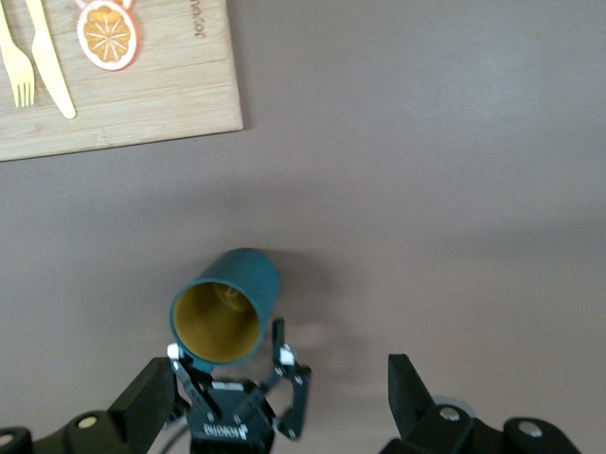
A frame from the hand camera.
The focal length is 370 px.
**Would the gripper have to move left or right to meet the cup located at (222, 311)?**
Left

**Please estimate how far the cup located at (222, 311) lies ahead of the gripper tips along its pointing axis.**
210 mm

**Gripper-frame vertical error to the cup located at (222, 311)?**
Down by 51 mm

